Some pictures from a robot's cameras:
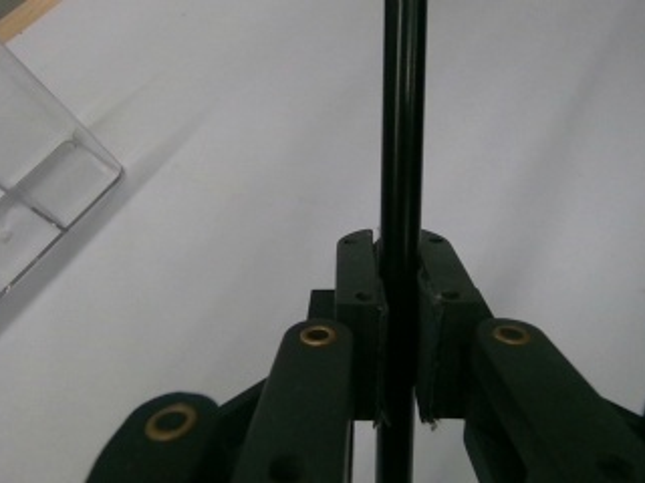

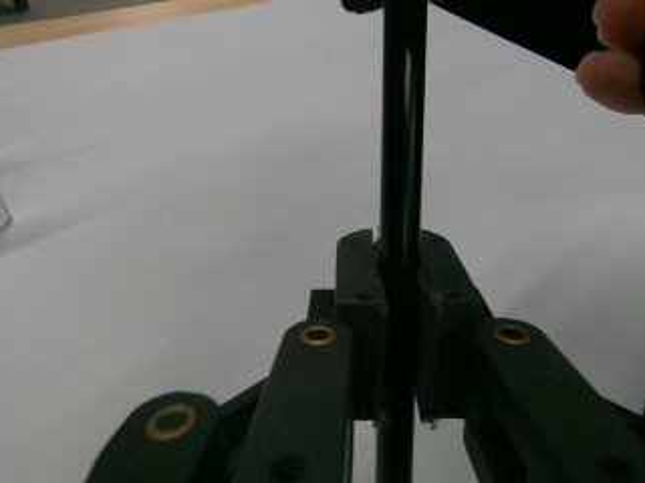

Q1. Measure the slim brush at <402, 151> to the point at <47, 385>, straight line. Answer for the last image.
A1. roughly 0.175 m

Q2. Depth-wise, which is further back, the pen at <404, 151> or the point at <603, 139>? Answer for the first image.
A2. the point at <603, 139>

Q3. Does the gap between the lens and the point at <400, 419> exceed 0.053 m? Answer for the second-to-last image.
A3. yes

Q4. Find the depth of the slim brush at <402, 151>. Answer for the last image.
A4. roughly 0.078 m

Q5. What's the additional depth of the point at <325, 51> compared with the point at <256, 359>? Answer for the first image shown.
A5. roughly 0.081 m

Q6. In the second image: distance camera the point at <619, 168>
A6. roughly 0.280 m

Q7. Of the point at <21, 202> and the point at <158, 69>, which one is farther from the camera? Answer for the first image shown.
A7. the point at <158, 69>

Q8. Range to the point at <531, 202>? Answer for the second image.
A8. roughly 0.257 m

